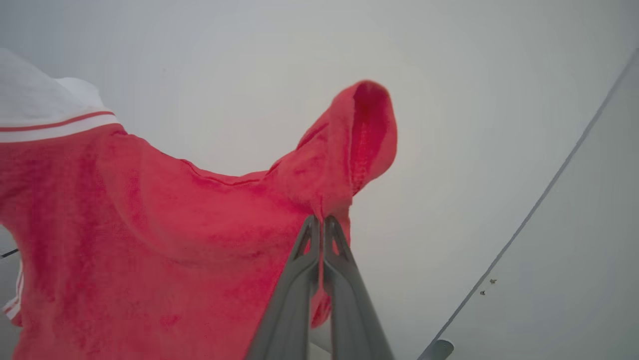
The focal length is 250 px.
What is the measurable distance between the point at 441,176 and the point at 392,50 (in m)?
0.194

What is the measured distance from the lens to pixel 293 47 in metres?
0.387

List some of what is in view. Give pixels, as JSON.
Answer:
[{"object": "garment", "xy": [344, 159]}]

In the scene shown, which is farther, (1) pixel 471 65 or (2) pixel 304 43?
(2) pixel 304 43

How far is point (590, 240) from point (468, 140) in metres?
0.284

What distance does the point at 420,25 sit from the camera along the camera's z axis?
1.038ft

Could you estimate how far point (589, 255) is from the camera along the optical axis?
38.5 cm

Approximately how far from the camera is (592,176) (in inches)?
13.17

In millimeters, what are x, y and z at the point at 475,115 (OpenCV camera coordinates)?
(204, -84, 317)

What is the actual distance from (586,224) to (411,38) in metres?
0.396

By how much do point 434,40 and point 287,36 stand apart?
221 millimetres

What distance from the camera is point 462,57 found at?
303 millimetres

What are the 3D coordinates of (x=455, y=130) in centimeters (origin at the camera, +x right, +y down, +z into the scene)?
(18.4, -6.7, 33.0)

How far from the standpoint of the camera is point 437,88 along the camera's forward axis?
324 mm

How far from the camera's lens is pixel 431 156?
35.8cm

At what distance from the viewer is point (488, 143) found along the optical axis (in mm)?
323
